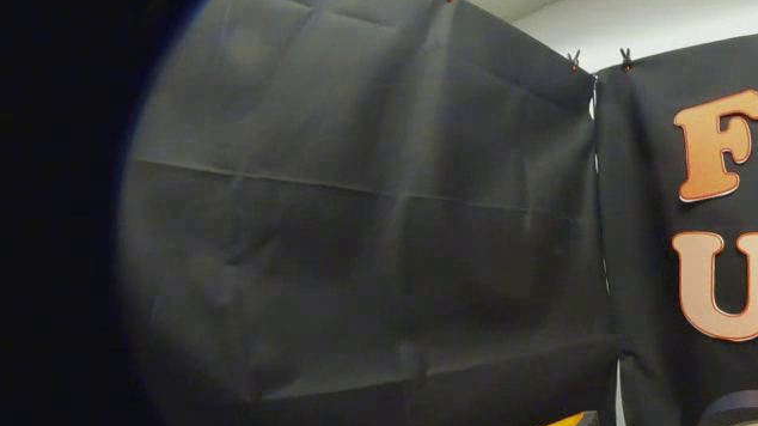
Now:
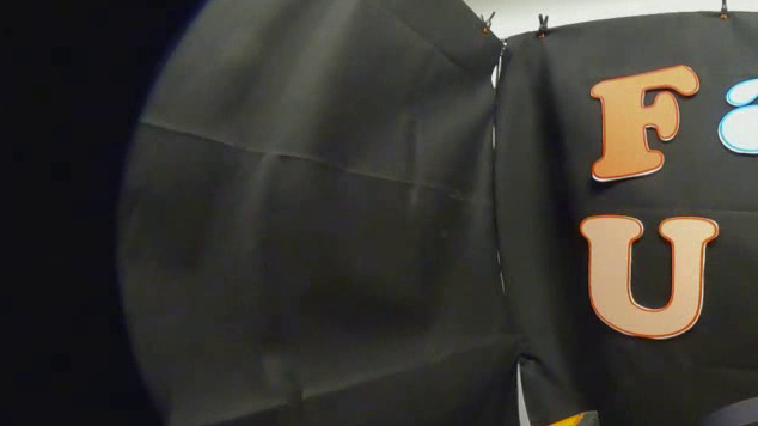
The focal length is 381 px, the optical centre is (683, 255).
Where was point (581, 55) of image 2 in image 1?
[663, 85]
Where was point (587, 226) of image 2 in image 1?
[677, 242]
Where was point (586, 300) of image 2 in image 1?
[677, 306]
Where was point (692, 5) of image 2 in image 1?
[756, 26]
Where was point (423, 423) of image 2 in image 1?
[524, 400]
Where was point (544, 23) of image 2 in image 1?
[627, 56]
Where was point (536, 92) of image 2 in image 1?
[628, 121]
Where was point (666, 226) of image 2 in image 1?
[742, 241]
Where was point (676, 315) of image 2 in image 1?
[751, 320]
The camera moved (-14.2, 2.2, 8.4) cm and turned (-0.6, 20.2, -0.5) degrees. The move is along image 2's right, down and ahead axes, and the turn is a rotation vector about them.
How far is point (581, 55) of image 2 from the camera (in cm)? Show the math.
In image 1: (663, 85)
Lens distortion: too large to triangulate
Depth ≈ 91.0 cm
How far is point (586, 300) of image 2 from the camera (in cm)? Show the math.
In image 1: (677, 306)
Lens distortion: too large to triangulate
Depth ≈ 90.2 cm
